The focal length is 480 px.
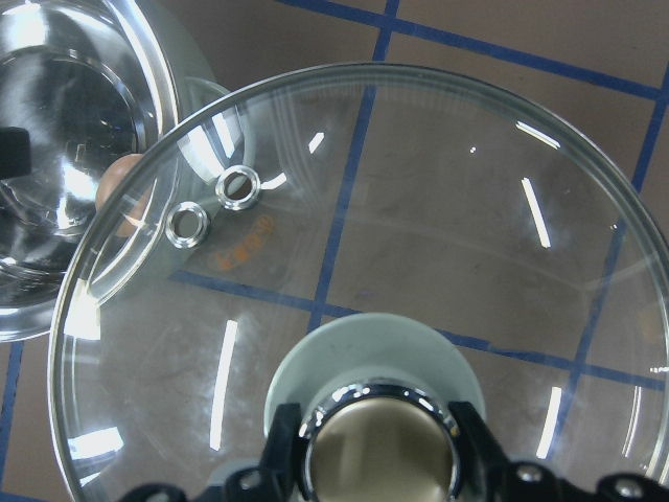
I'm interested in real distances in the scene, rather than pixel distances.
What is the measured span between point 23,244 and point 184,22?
0.683 ft

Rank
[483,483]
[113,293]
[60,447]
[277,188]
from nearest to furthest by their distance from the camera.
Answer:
1. [483,483]
2. [60,447]
3. [113,293]
4. [277,188]

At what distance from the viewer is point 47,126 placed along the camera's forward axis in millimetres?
350

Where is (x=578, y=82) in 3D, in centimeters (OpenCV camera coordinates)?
(19.5, -13.6, 39.5)

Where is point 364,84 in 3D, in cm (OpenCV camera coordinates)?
(1.0, -7.1, 21.0)

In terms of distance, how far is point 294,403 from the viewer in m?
0.15

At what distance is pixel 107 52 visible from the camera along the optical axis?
1.110 feet

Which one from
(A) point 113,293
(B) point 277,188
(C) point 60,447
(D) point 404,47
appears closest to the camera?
(C) point 60,447

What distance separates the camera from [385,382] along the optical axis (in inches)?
5.36

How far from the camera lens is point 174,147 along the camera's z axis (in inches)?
8.14

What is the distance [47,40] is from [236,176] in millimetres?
225

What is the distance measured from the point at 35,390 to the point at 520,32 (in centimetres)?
50.9

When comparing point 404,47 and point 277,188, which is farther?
point 404,47

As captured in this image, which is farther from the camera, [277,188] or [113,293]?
[277,188]

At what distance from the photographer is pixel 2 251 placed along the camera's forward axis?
0.35 metres

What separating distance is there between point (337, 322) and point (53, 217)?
0.962 ft

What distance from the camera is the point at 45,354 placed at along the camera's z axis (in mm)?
415

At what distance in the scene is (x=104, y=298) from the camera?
0.21 metres

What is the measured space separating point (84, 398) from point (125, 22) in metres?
0.19

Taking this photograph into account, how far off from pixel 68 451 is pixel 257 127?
0.16 meters

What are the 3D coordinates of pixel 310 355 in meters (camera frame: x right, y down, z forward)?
(-0.010, 0.035, 0.158)

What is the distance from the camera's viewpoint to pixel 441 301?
0.38 meters

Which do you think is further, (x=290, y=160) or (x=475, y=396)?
(x=290, y=160)
